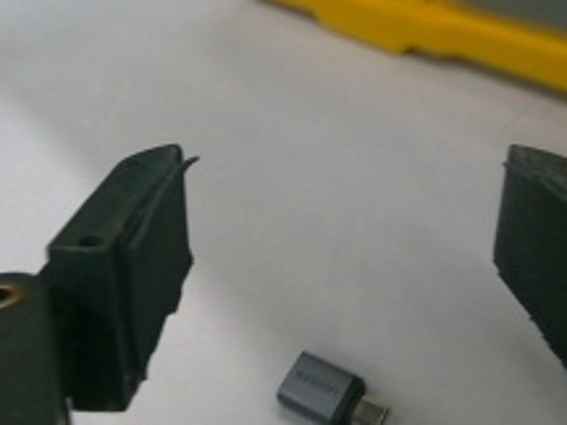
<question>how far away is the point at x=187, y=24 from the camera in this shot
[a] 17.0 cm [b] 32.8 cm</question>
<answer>b</answer>
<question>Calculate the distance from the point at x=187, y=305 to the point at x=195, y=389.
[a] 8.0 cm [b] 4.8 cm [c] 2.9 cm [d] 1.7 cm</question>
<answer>c</answer>
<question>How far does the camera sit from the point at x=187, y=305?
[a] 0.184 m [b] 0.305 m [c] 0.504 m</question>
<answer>a</answer>
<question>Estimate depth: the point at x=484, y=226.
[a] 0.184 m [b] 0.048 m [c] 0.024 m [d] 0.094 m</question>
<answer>a</answer>
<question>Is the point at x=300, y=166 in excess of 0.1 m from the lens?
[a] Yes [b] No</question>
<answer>a</answer>
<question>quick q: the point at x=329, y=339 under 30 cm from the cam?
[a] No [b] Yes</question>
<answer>b</answer>
